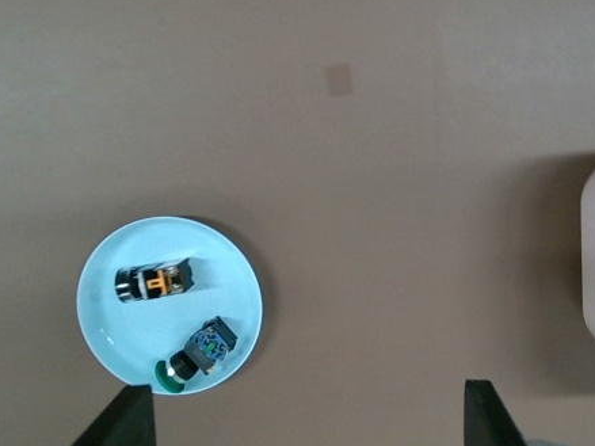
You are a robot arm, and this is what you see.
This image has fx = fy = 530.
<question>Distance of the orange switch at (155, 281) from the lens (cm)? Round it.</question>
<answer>52 cm</answer>
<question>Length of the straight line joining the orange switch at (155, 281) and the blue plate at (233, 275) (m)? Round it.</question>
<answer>0.08 m</answer>
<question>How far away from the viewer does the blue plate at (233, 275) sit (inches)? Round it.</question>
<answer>21 in</answer>
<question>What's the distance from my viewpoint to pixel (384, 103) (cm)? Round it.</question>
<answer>50 cm</answer>
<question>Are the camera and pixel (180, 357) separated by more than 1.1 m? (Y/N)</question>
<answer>N</answer>
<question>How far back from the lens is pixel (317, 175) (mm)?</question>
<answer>521 mm</answer>
